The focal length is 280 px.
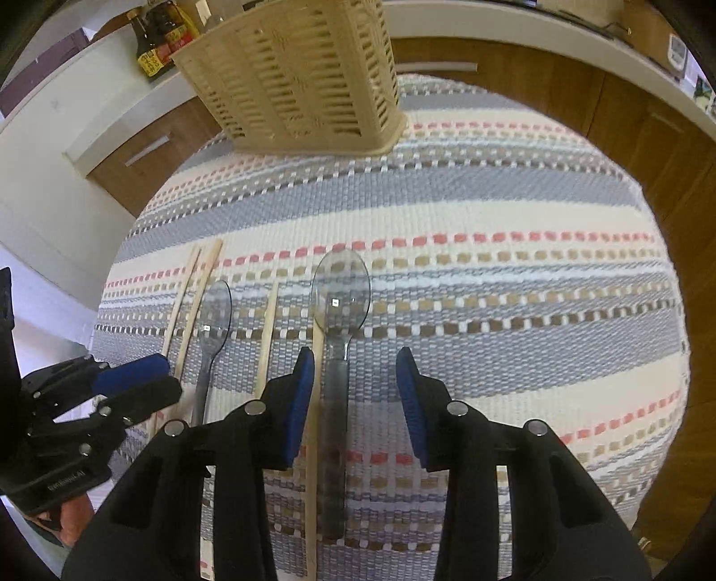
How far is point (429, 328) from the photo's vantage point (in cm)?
14.5

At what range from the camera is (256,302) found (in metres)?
0.176

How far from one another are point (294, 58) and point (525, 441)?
0.757 ft

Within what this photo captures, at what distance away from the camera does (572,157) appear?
166 millimetres

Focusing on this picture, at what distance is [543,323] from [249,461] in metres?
0.154

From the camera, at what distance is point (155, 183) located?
1.408 ft

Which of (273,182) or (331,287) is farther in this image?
(273,182)

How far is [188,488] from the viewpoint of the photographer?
50 mm

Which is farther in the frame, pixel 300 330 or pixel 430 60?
pixel 430 60

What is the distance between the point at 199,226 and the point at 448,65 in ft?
1.137

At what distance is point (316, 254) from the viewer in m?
0.180

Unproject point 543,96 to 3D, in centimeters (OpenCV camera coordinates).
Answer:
(27.4, -28.6, 25.7)

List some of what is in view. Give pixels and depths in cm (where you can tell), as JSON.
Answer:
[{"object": "chopstick", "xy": [313, 402]}, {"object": "striped cloth", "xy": [492, 250], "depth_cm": 15.4}]

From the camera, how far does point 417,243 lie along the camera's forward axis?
0.546ft

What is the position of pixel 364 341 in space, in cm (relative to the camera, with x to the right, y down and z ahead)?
(0.4, 2.8, 15.0)

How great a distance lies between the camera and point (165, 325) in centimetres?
19.0

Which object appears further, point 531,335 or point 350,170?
point 350,170

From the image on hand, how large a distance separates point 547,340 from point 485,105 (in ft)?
0.757
